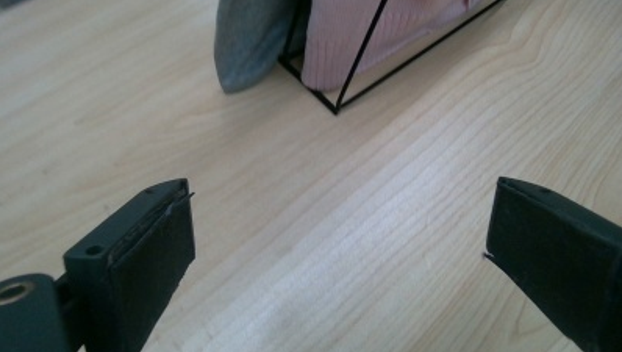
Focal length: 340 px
the grey hat near [250, 33] camera distance (inches): 8.8
the spot at pixel [271, 265] distance from lens (inches): 7.6
nearest pick (the spot at pixel [277, 30], the spot at pixel [557, 280]): spot at pixel [557, 280]
the spot at pixel [222, 160] depth value (inches): 8.9
the spot at pixel [303, 99] depth (inches): 9.7
